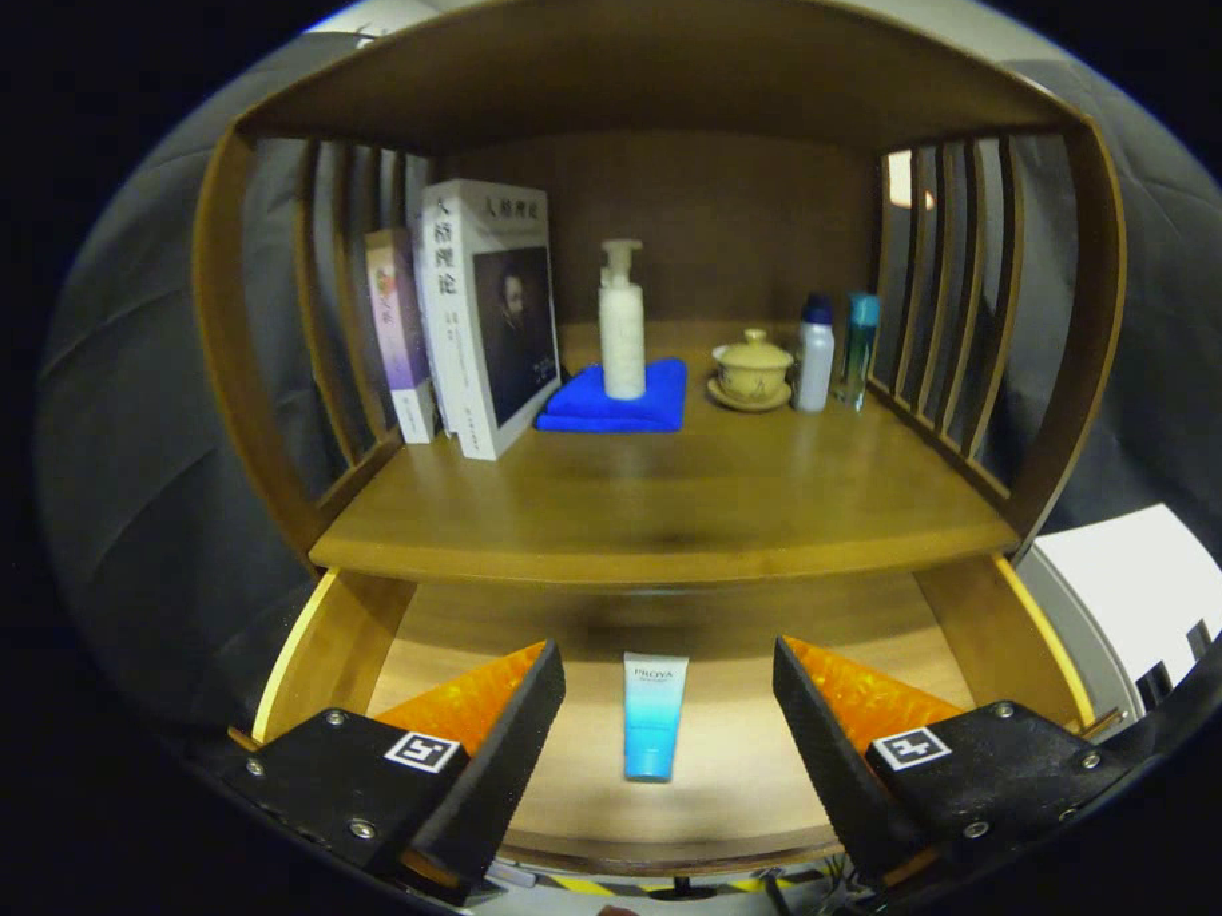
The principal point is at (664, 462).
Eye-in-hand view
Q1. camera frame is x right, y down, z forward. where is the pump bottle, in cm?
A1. (-4.1, -15.1, 39.4)

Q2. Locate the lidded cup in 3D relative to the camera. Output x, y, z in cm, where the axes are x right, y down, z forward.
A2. (8.3, -10.0, 40.1)

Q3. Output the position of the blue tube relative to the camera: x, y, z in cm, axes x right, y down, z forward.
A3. (-0.9, 20.2, 25.6)

